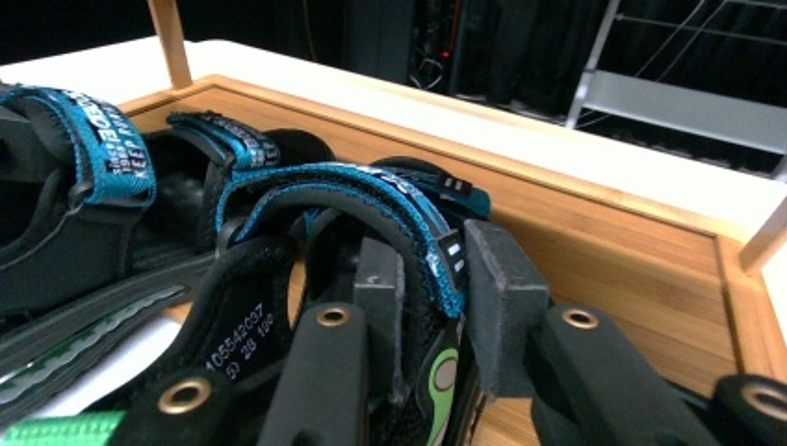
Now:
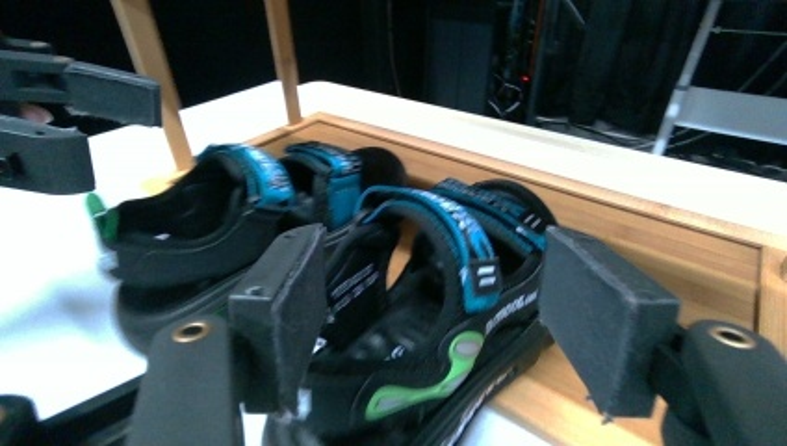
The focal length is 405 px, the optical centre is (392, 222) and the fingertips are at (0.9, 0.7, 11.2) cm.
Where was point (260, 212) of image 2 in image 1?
[96, 211]
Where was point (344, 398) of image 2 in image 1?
out of view
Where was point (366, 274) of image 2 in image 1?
[255, 320]
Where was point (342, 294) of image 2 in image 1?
[225, 361]
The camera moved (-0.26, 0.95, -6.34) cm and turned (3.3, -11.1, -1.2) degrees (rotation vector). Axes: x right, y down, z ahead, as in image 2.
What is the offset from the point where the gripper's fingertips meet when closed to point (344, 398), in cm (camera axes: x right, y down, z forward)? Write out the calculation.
Same point in image 1: out of view, so can't triangulate
Depth by eye ≈ 12.8 cm
Right of the camera = (x - centre x) · depth / focal length = (344 - 392) · 12.8 / 405 = -1.5 cm
Down from the camera = (y - centre y) · depth / focal length = (398 - 222) · 12.8 / 405 = 5.6 cm
From the fingertips = (right, down, depth) - fingertips = (-1.5, 5.6, 12.8) - (0.9, 0.7, 11.2) = (-2.4, 4.9, 1.6) cm
Between the fingers? no
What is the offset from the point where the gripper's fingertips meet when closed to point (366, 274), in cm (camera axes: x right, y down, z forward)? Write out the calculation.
Same point in image 1: (255, 320)
Lens distortion: small
With the camera's turn undone = (255, 320) rotated by (-3.3, 11.1, 1.2) degrees = (335, 338)
Parallax in y = 338 - 274 = 64 px
Pixels from centre = 338 - 222 = 116 px
Depth = (focal length · move down - pixels from centre · move ahead) / parallax = (405 · 0.95 - 116 · (-6.34)) / 64 = (384.75 - (-735.44)) / 64 = 1120.19 / 64 = 17.5 cm
Right of the camera = (x - centre x) · depth / focal length = (366 - 392) · 17.5 / 405 = -1.1 cm
Down from the camera = (y - centre y) · depth / focal length = (274 - 222) · 17.5 / 405 = 2.2 cm
From the fingertips = (right, down, depth) - fingertips = (-1.1, 2.2, 17.5) - (0.9, 0.7, 11.2) = (-2.0, 1.5, 6.3) cm
Between the fingers? no
